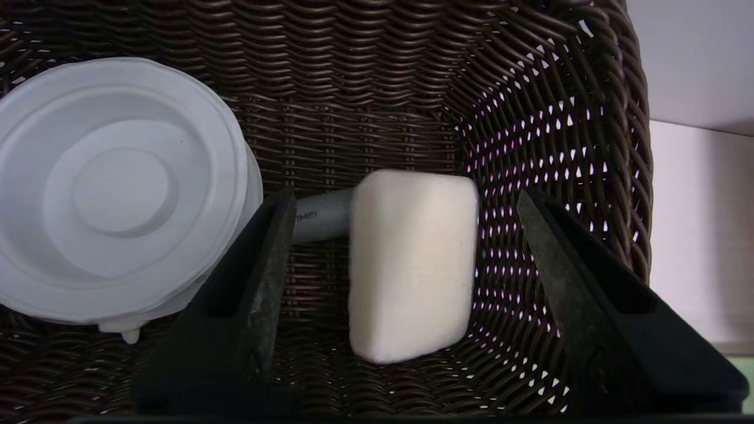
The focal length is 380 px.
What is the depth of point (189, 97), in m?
0.163
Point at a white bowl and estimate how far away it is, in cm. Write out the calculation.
Pixel: (117, 189)
Opposite edges: (131, 58), (131, 321)
Apparent size = 321 - 58 = 263 px
Actual size: about 10.9 cm
Depth = focal length * actual size / apparent size = 380 * 10.9 / 263 = 15.7 cm
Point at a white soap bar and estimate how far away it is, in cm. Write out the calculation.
Pixel: (413, 264)
Opposite edges: (405, 360), (418, 171)
Apparent size = sqrt((418 - 405)^2 + (360 - 171)^2) = 189 px
Actual size: about 8.4 cm
Depth = focal length * actual size / apparent size = 380 * 8.4 / 189 = 16.9 cm
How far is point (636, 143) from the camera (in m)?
0.145
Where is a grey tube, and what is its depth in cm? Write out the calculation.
Pixel: (321, 214)
Opposite edges: (319, 194), (327, 239)
Apparent size = sqrt((327 - 319)^2 + (239 - 194)^2) = 46 px
Actual size: about 2.4 cm
Depth = focal length * actual size / apparent size = 380 * 2.4 / 46 = 19.8 cm
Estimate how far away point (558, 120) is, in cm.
17.2
